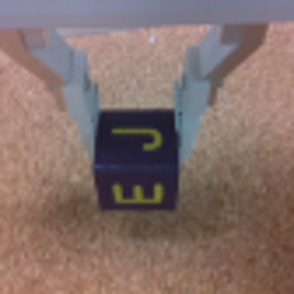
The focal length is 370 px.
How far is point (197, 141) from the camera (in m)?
0.245
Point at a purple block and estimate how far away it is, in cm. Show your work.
Pixel: (138, 155)
Edges: (96, 159), (176, 159)
Size in the image = 176 - 96 = 80 px
Physical size: about 3.4 cm
Depth = focal length * physical size / size in the image = 370 * 3.4 / 80 = 15.7 cm
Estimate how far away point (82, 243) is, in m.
0.202
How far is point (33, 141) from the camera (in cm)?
25.5
